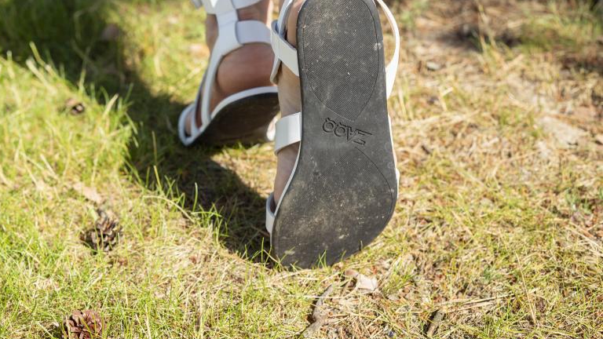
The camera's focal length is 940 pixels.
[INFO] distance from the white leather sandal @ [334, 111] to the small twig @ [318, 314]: 16.5 cm
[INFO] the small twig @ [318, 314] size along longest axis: 4.6 cm
